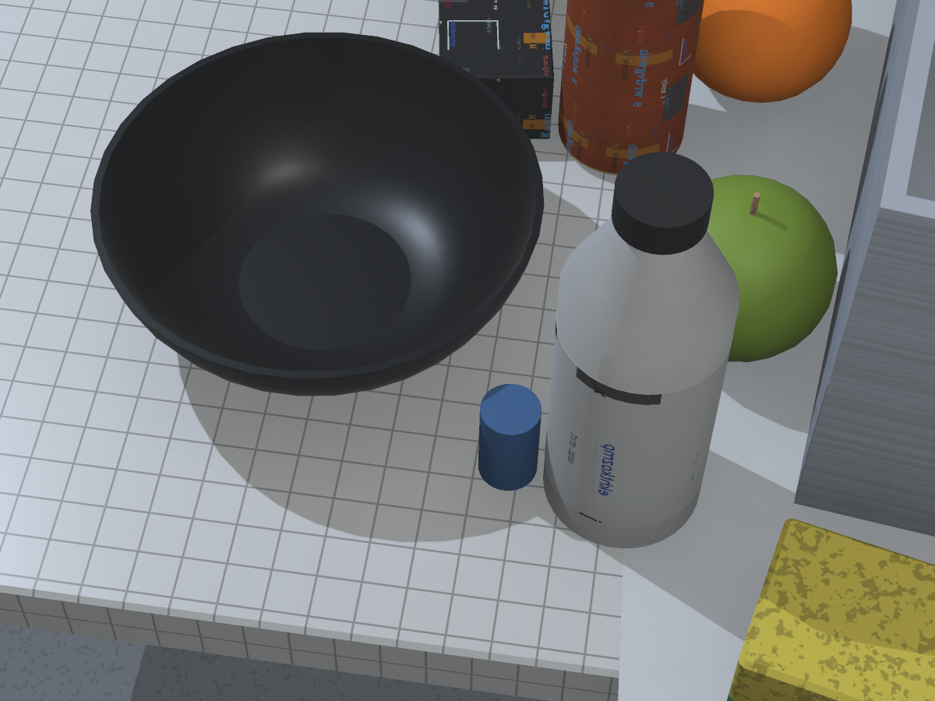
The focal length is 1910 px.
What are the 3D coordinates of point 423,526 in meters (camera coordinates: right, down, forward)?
(-0.016, 0.064, 0.700)

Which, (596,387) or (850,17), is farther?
(850,17)

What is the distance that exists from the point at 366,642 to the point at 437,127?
0.217 metres

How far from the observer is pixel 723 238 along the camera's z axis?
0.699 m

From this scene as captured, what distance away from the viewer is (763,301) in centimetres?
69.7

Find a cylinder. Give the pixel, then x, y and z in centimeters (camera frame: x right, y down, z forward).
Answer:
(509,436), at (1.5, 3.1, 68.0)

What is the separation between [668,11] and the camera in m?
0.721

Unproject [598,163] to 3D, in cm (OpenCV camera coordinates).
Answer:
(5.4, -7.7, 79.2)

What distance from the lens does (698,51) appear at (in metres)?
0.792

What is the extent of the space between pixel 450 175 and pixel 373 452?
124 millimetres

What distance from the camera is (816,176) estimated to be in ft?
2.628

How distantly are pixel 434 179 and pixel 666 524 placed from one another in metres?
0.179

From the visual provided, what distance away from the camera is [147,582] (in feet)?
2.248

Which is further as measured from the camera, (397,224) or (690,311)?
(397,224)

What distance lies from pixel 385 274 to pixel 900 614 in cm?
24.6

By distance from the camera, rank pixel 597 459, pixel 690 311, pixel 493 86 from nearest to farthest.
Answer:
pixel 690 311 → pixel 597 459 → pixel 493 86

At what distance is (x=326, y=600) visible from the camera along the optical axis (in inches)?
26.85

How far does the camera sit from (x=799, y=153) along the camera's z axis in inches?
31.83
